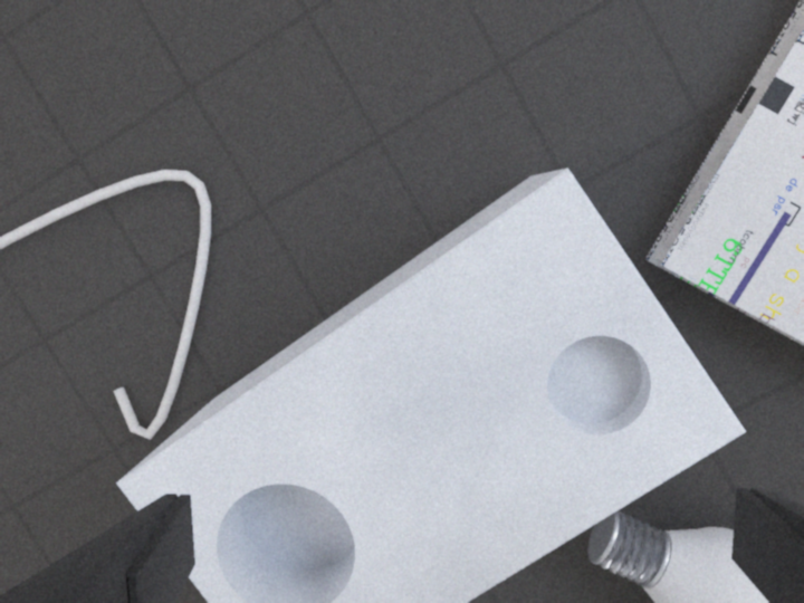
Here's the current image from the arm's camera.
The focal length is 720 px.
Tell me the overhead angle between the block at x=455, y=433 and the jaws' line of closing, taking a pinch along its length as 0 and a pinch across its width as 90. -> 35 deg.
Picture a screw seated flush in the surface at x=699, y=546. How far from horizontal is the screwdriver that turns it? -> 22 deg.
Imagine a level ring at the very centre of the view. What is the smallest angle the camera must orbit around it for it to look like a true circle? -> 9 deg.
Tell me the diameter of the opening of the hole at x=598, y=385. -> 0.8 inches.
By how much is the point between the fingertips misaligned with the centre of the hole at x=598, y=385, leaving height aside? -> 1.3 inches.
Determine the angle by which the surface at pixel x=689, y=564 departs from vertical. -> 48 deg.
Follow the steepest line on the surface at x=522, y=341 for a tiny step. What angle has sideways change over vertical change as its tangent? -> 90 deg.
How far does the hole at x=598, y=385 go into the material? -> 0.3 inches.
